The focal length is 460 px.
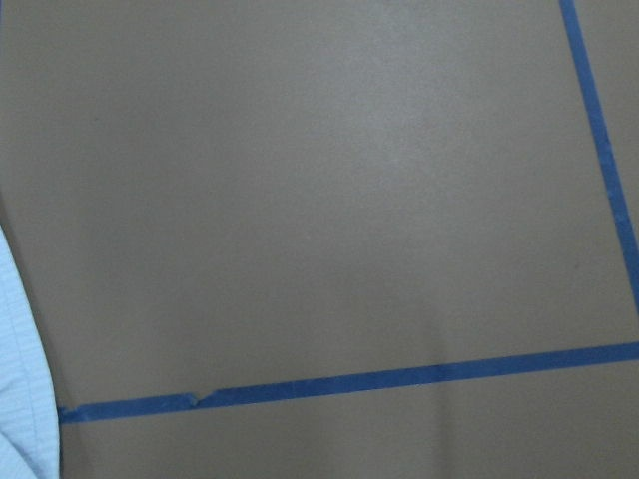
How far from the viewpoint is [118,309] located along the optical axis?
279mm

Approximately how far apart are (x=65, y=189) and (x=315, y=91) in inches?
6.87

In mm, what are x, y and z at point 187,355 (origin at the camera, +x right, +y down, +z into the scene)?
(-78, 69, 271)

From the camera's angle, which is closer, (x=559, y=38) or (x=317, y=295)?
(x=317, y=295)

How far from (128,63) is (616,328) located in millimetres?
353

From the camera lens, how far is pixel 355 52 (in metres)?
0.31

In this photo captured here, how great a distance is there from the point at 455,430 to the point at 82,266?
24.3 cm

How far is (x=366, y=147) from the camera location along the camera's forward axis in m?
0.30

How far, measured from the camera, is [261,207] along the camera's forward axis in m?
0.29

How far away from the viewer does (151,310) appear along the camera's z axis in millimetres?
278

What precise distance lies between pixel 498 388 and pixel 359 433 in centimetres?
8.3

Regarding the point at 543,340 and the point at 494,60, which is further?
the point at 494,60

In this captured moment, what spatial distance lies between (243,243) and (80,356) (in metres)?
0.12

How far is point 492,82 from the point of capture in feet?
0.99

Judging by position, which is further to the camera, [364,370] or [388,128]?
[388,128]

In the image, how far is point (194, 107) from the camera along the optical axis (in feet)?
1.01

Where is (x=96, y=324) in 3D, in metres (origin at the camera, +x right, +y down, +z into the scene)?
(-0.135, 0.052, 0.277)

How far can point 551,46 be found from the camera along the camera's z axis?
1.007 feet

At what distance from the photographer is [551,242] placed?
0.28 metres

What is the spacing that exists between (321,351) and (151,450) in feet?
0.36

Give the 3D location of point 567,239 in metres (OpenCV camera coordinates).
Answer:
(0.150, 0.001, 0.280)
